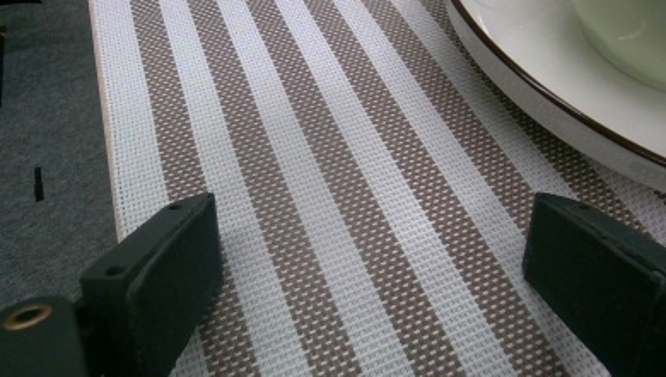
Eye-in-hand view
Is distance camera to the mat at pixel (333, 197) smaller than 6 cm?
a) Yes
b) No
b)
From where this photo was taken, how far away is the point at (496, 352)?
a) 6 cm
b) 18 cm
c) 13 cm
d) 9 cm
d)
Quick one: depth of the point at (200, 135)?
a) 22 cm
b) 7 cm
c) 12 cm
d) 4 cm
c)
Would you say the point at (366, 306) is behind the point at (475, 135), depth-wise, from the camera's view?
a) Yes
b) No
b)
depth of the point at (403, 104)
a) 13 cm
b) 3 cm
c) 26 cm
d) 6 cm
a)
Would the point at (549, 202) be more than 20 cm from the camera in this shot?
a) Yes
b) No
b)
